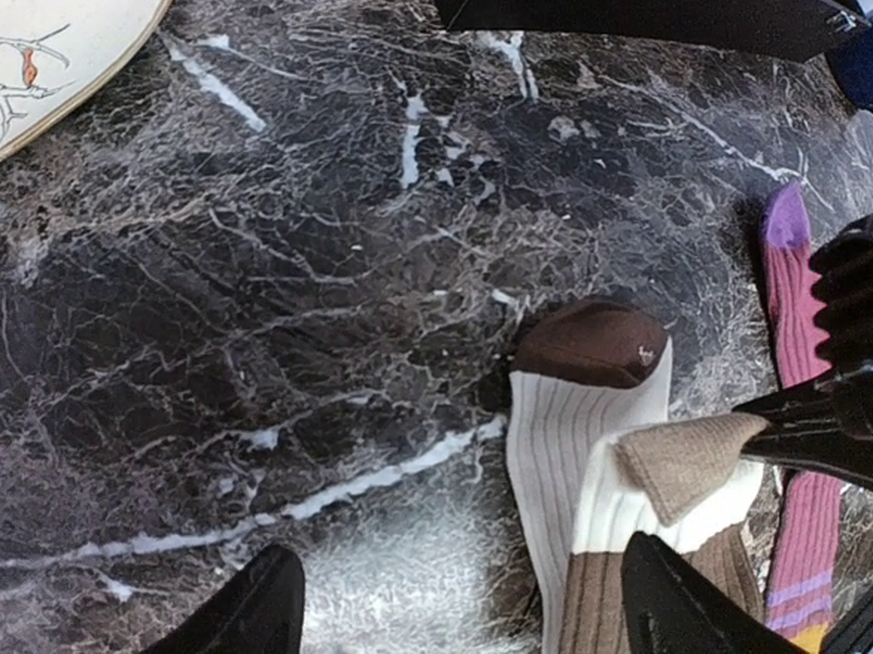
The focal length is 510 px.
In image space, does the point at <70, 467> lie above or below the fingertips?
The point at <70, 467> appears above the fingertips in the shot.
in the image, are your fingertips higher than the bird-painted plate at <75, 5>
No.
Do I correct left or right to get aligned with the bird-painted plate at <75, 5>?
The side of the gripper that the bird-painted plate at <75, 5> is on is the left.
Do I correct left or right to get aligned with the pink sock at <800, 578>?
The side of the gripper that the pink sock at <800, 578> is on is the right.
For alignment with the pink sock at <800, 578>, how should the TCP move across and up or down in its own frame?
The in-plane displacement from the gripper axis to the pink sock at <800, 578> amounts to 207 millimetres to the right and 161 millimetres down.
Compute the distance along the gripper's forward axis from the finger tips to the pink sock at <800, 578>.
The along-axis distance from the fingertips to the pink sock at <800, 578> works out to 77 millimetres.
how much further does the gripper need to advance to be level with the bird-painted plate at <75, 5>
To be level with the bird-painted plate at <75, 5>, the gripper must still advance 96 millimetres.
